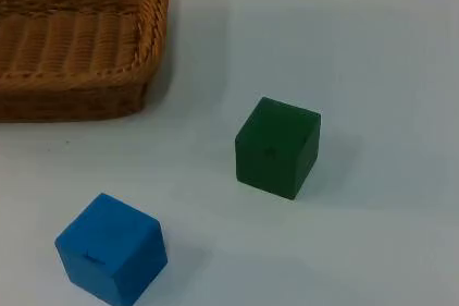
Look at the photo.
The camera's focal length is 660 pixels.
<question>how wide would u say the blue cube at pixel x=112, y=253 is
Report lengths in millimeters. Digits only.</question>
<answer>65</answer>
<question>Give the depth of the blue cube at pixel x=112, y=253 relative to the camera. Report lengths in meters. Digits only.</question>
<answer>0.416</answer>
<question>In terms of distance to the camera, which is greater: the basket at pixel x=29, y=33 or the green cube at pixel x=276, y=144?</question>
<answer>basket</answer>
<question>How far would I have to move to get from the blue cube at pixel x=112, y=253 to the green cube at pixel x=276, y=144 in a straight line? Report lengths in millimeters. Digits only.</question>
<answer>139</answer>
